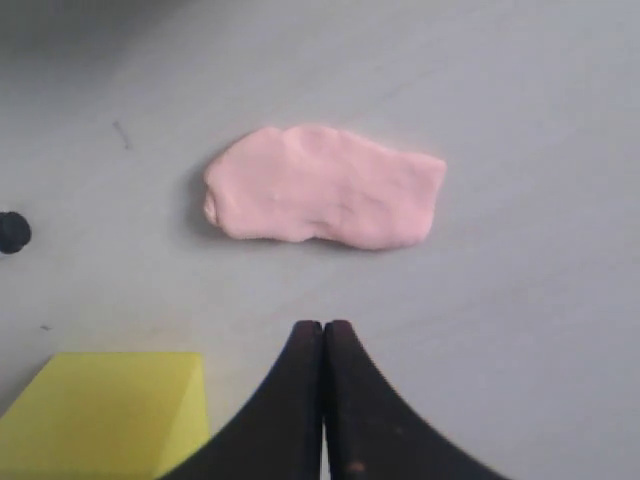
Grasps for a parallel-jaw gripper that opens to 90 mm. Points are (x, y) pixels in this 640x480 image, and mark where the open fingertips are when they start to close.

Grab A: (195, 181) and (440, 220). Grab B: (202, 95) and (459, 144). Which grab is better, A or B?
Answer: A

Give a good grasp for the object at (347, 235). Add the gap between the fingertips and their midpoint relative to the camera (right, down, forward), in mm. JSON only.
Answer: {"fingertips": [[199, 151], [443, 211]], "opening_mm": 90, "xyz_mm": [2, -14, 177]}

